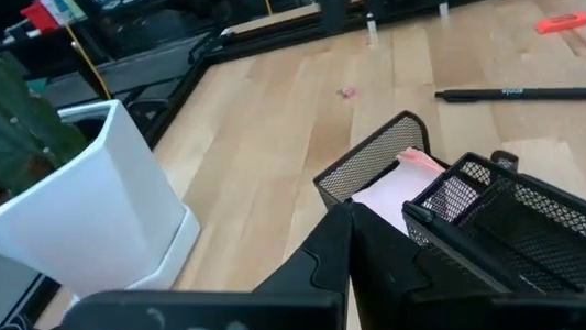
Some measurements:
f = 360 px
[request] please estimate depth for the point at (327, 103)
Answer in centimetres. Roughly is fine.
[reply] Roughly 45 centimetres.
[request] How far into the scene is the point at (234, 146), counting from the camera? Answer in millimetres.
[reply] I'd say 450 millimetres.
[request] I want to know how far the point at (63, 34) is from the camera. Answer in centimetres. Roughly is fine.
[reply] Approximately 213 centimetres.
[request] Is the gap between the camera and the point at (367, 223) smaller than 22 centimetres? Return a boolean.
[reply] true
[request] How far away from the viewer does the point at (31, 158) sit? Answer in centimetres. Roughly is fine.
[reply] Maybe 26 centimetres.
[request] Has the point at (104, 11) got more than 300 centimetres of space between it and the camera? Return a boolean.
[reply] false
